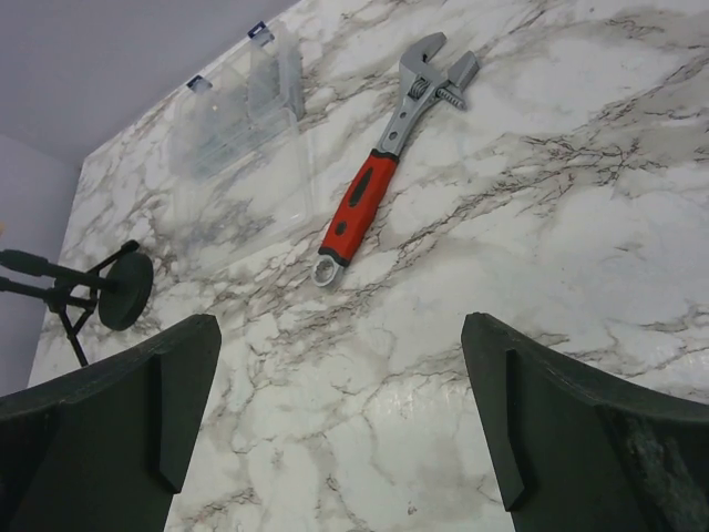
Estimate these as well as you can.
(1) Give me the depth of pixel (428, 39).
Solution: 40.0 cm
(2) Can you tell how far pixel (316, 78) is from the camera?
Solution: 50.3 cm
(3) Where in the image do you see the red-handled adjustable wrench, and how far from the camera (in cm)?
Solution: (382, 166), 38.3 cm
